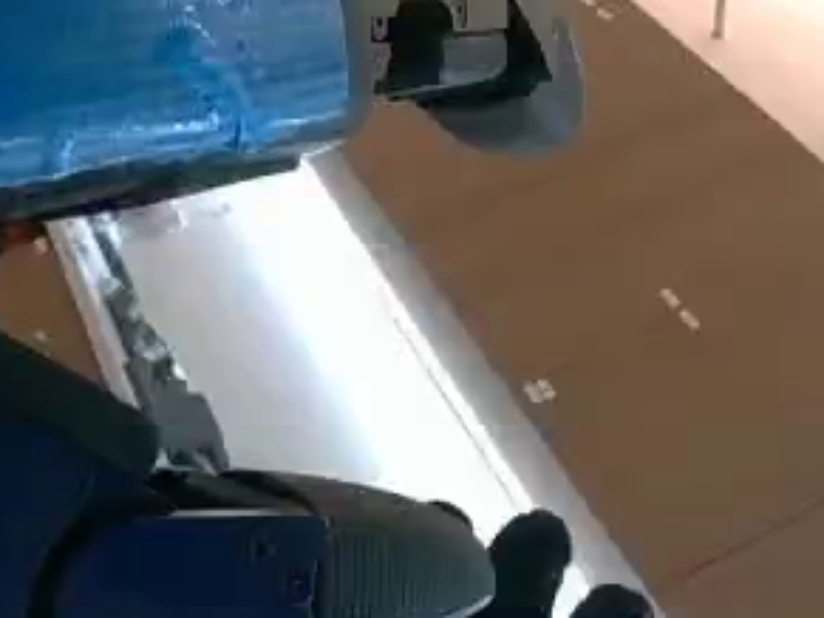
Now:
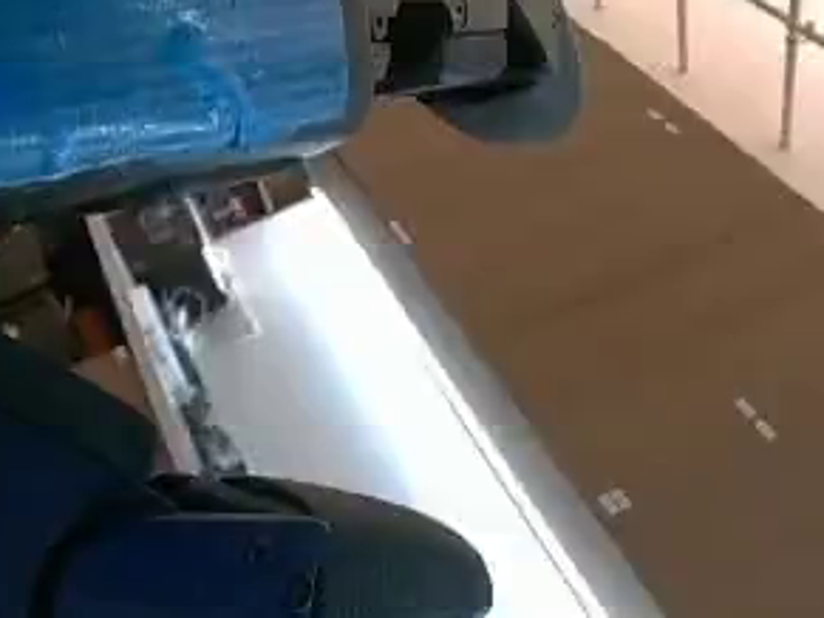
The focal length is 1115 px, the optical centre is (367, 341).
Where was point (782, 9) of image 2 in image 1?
out of view
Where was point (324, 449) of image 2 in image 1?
[251, 342]
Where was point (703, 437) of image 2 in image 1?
[628, 328]
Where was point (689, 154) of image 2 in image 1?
[621, 42]
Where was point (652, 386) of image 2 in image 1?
[579, 277]
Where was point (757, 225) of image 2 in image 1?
[687, 114]
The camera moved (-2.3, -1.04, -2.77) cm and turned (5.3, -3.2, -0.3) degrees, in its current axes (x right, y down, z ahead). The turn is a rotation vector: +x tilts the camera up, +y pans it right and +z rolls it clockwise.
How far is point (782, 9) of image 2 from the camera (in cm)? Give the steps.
Same point in image 1: out of view, so can't triangulate
Depth: about 309.0 cm
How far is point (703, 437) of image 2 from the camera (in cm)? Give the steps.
Same point in image 1: (628, 328)
Lens distortion: small
Without the rotation = (628, 328) rotated by (-5.3, 3.2, 0.3) degrees = (695, 434)
Shift in x = 695 - 703 = -8 px, too small to triangulate
Depth: about 200.9 cm
